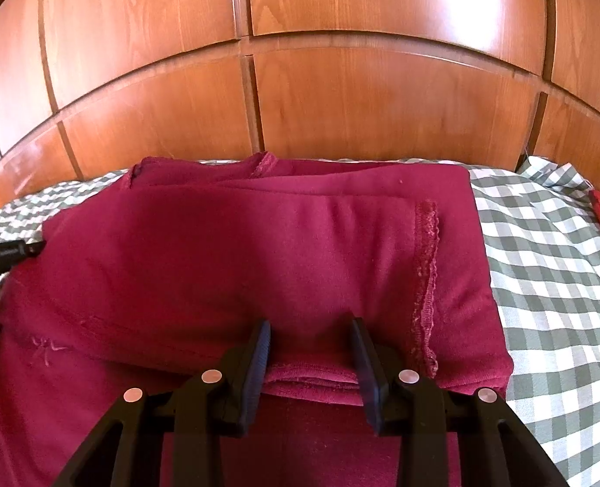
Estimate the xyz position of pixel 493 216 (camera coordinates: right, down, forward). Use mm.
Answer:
(161, -25, 183)

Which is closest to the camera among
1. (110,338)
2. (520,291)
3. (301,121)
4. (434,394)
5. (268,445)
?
(434,394)

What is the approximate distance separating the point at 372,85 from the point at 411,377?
0.301 meters

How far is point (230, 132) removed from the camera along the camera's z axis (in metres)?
0.328

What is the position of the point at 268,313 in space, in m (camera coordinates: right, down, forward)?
(-0.014, 0.030, 0.115)

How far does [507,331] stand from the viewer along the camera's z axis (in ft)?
0.368

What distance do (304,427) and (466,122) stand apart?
0.358 meters

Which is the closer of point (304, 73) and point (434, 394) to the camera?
point (434, 394)

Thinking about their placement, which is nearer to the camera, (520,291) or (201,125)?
(520,291)

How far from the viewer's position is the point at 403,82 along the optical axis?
0.255 meters

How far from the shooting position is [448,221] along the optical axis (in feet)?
0.458

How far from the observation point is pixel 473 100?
24.8 cm

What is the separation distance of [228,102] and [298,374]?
0.319m

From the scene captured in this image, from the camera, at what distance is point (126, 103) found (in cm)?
29.9

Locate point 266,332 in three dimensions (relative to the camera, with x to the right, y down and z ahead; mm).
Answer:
(-14, 36, 104)

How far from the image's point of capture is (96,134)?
33.2 centimetres

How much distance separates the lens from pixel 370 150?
320 mm

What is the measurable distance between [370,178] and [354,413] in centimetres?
13.9

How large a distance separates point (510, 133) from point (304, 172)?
301 mm

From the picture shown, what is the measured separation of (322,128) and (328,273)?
0.801ft

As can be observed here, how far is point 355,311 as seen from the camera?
11.2 centimetres

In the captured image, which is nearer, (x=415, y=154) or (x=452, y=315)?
(x=452, y=315)

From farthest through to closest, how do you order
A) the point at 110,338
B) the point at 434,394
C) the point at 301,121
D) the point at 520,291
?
the point at 301,121 → the point at 520,291 → the point at 110,338 → the point at 434,394
